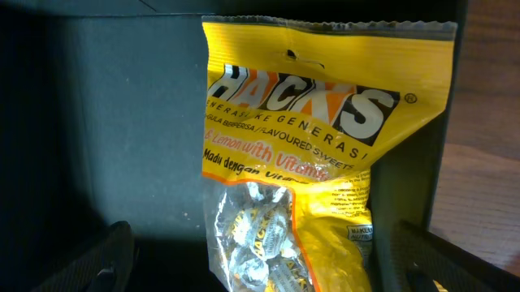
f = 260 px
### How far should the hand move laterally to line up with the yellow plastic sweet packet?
Right by 27 millimetres

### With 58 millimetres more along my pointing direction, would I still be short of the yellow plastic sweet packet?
No

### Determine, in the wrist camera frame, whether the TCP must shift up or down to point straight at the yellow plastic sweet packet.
Up

